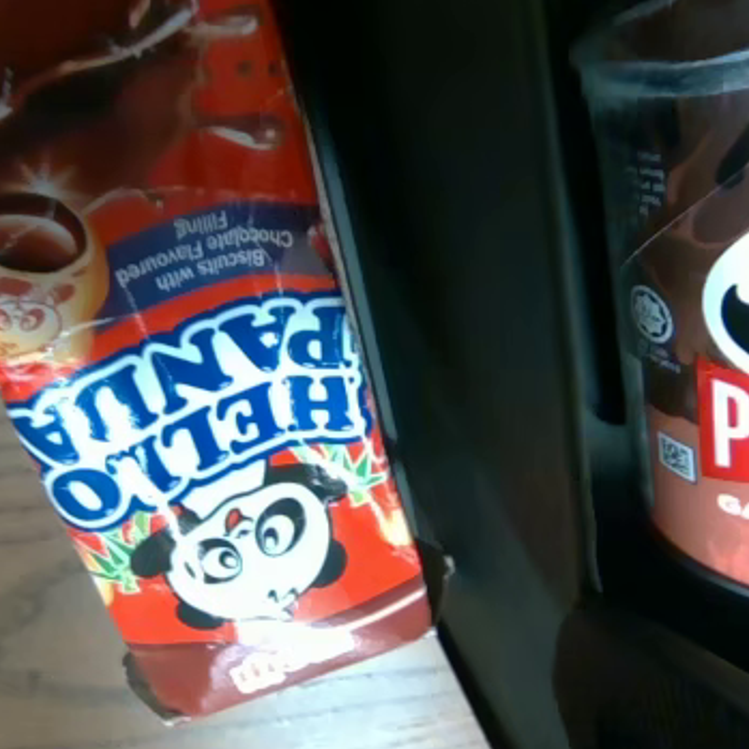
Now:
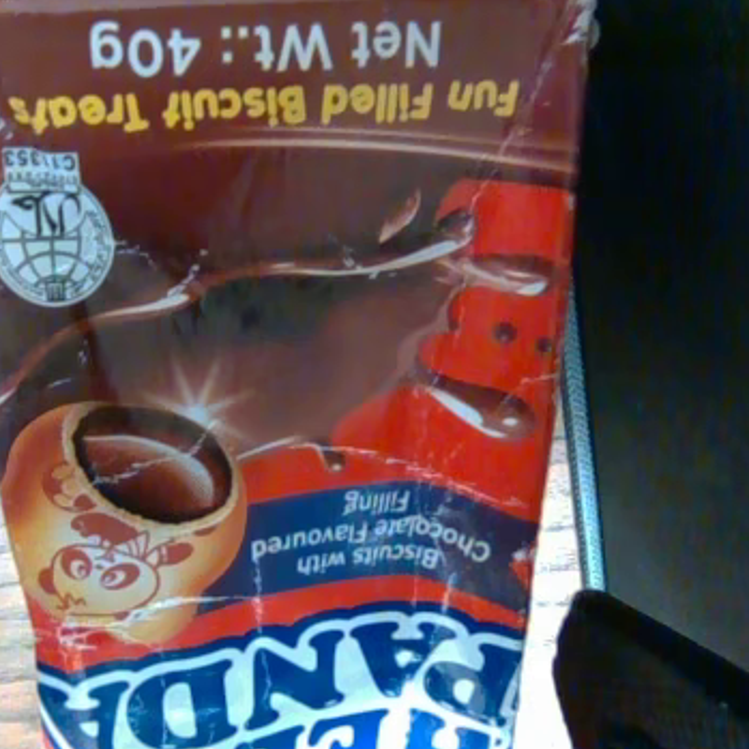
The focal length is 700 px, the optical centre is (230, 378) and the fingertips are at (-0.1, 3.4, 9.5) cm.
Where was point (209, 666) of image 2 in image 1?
[119, 371]
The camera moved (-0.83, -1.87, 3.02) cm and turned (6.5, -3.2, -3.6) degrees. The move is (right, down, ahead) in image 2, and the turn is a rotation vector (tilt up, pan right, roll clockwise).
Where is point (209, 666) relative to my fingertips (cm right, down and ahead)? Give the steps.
Same point in image 1: (119, 371)
Lens distortion: small
Without the rotation = (119, 371) rotated by (-6.5, 3.2, 3.6) degrees = (157, 445)
Parallax in y = 445 - 666 = -221 px
Pixels from centre = 445 - 378 = 67 px
Depth = (focal length * move down - pixels from centre * move ahead) / parallax = (700 * (-1.87) - 67 * 3.02) / (-221) = (-1309 - 202.34) / (-221) = -1511.34 / (-221) = 6.8 cm
Right of the camera = (x - centre x) * depth / focal length = (209 - 230) * 6.8 / 700 = -0.2 cm
Down from the camera = (y - centre y) * depth / focal length = (666 - 378) * 6.8 / 700 = 2.8 cm
Offset = (right, down, depth) - fingertips = (-0.2, 2.8, 6.8) - (-0.1, 3.4, 9.5) = (-0.1, -0.6, -2.7) cm
Is that point where the fingertips would close? maybe
